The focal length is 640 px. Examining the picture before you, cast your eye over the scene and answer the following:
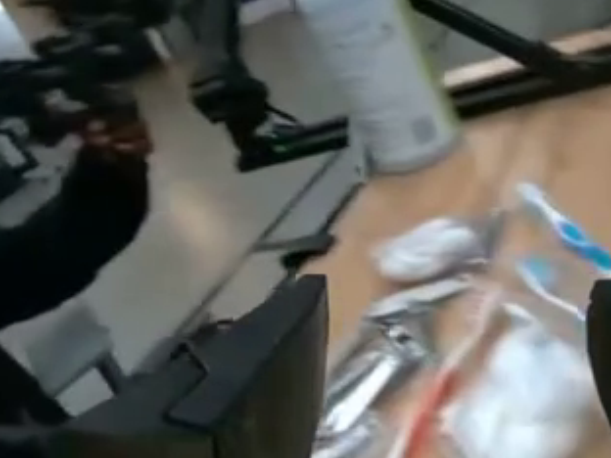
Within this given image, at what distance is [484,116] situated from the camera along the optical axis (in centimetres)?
72.1

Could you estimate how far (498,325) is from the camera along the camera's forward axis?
40.4 centimetres

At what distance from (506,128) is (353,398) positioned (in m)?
0.383

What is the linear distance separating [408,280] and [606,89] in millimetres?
325

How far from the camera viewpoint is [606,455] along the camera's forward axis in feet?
0.970

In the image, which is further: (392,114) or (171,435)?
(392,114)

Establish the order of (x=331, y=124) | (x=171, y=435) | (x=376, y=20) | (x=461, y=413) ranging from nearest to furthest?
(x=171, y=435)
(x=461, y=413)
(x=376, y=20)
(x=331, y=124)

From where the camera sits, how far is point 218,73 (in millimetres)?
879

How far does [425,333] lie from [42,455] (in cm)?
41.2

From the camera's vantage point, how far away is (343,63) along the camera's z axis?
65.3cm

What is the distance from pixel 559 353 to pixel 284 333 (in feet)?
0.906

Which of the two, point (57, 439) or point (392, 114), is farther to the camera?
point (392, 114)

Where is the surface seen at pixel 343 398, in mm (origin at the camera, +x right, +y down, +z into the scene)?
(27, 110, 421)

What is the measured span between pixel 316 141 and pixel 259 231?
8.308 ft

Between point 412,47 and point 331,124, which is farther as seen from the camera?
point 331,124

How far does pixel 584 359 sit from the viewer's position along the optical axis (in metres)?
0.310

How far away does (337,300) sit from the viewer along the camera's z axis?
1.789 feet

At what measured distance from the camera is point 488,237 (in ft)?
1.598

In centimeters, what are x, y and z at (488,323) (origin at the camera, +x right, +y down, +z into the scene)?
(12.1, 6.2, 40.9)

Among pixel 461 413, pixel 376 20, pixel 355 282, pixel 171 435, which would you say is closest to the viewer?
pixel 171 435

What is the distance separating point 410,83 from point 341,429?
381 mm

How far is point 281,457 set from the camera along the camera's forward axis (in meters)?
0.081

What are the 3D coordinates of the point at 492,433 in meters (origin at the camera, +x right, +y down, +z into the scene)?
(0.094, 0.103, 0.314)
